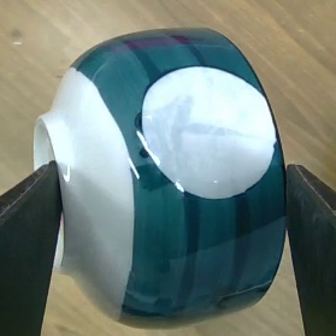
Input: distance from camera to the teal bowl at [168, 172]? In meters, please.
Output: Approximately 0.132 meters.
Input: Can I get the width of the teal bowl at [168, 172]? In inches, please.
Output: Best guess: 2.7 inches.
